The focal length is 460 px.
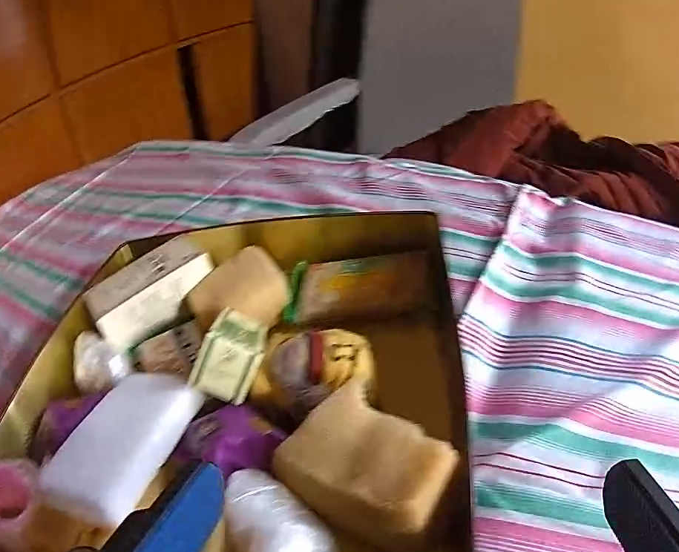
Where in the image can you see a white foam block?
[118, 447]

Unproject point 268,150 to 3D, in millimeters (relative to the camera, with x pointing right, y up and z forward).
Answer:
(-107, 184, 649)

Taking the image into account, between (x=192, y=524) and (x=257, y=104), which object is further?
(x=257, y=104)

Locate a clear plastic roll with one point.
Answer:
(280, 543)

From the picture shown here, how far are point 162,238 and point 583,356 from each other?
0.342 metres

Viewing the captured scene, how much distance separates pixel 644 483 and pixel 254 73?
156.4cm

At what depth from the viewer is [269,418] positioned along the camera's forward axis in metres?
0.238

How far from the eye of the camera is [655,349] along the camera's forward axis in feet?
0.849

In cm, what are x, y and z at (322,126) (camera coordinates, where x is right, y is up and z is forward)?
(-5.3, 39.0, 115.5)

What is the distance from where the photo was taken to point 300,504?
6.98 inches

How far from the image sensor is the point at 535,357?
0.274 meters

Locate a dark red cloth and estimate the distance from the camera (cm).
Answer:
(637,171), 49.0 cm

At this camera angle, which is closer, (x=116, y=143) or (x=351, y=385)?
(x=351, y=385)

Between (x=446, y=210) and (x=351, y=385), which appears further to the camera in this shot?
(x=446, y=210)

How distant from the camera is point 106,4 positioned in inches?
34.09

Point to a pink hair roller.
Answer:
(3, 494)

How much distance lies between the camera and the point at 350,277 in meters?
0.330

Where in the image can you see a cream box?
(147, 284)

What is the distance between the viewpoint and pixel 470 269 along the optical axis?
1.162 ft

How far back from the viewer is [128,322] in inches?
12.12

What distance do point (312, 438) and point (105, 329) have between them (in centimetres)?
19.3

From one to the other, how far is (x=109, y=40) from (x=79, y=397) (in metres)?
0.983

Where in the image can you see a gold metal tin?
(456, 358)
